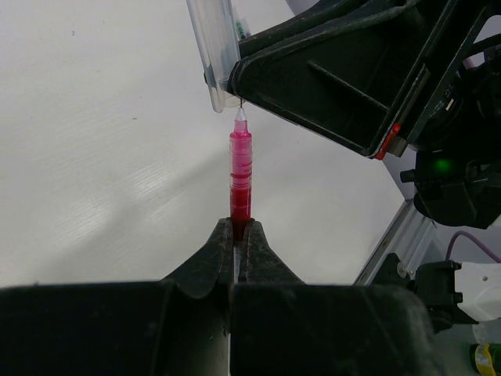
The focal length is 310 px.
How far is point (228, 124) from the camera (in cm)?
45.0
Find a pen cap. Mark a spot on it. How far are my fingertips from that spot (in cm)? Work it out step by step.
Where the fingertips would meet: pixel (240, 225), depth ≈ 14.9 cm
Pen cap: pixel (211, 16), depth ≈ 10.5 cm
Forward = object depth - fingertip depth = 10.5 - 14.9 = -4.4 cm
Right of the fingertips ≈ -0.8 cm
Down from the fingertips ≈ -7.7 cm
Total distance = √(forward² + right² + down²) = √((-4.4)² + (-0.8)² + (-7.7)²) = 8.9 cm
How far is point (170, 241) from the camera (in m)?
0.350
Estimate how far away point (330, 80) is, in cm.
13.7
